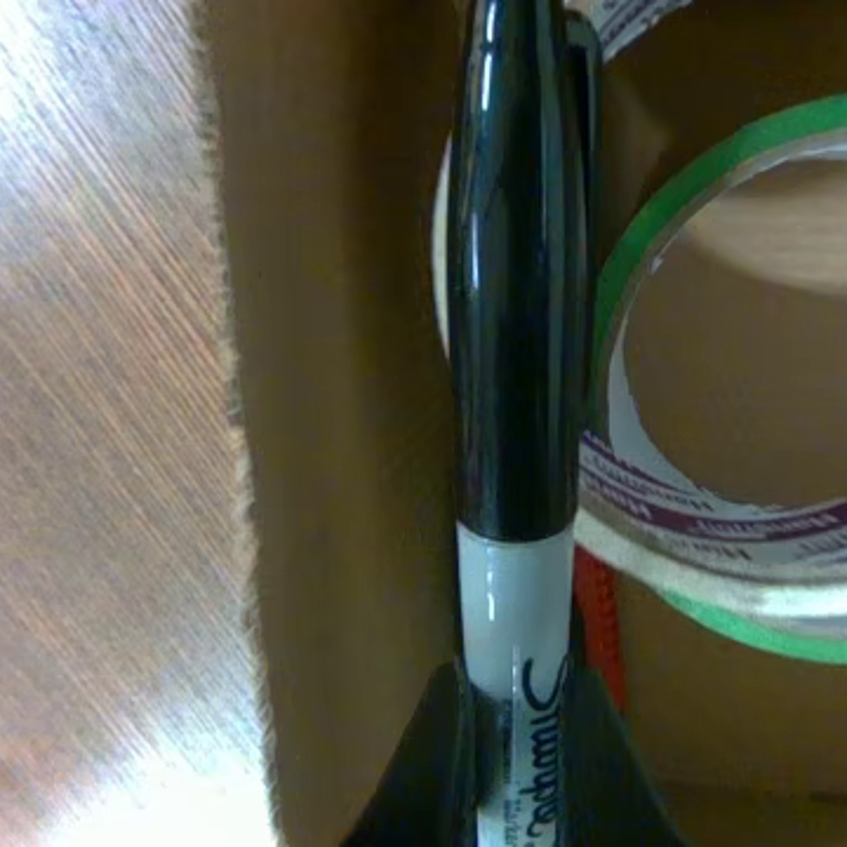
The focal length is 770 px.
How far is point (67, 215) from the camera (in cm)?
18.6
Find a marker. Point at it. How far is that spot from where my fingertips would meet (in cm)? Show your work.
Where the fingertips would meet: at (518, 701), depth ≈ 9.5 cm
Marker: at (518, 262), depth ≈ 7.6 cm
Ahead = object depth − fingertip depth = 7.6 − 9.5 = -1.9 cm
Right of the fingertips ≈ 0.0 cm
Down from the fingertips ≈ -5.1 cm
Total distance = √(ahead² + right² + down²) = √((-1.9)² + 0.0² + (-5.1)²) = 5.4 cm
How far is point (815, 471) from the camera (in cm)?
17.2
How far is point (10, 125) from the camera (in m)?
0.18
